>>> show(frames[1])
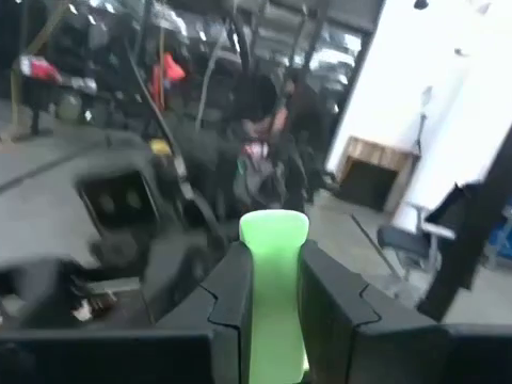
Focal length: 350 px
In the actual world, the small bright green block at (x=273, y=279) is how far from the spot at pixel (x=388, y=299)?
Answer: 3 centimeters or so.
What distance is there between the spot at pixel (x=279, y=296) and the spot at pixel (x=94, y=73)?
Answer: About 505 centimeters, straight-line.
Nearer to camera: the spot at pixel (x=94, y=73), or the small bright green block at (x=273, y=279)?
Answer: The small bright green block at (x=273, y=279) is closer.
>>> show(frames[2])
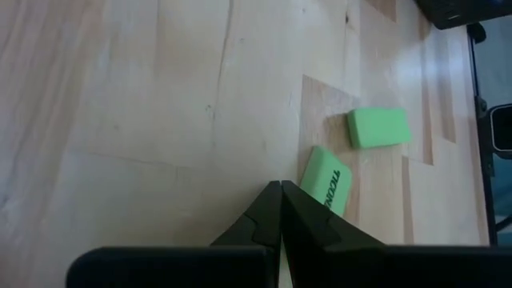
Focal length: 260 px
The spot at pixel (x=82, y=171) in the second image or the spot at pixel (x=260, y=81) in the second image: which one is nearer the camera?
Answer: The spot at pixel (x=82, y=171) in the second image sits closer.
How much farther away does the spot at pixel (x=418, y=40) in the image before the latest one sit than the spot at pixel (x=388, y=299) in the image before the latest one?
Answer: 449 centimeters behind.
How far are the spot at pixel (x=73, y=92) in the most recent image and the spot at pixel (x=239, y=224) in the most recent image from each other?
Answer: It's about 7 centimeters.
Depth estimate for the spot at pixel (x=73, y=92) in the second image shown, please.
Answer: That's 8 centimeters.
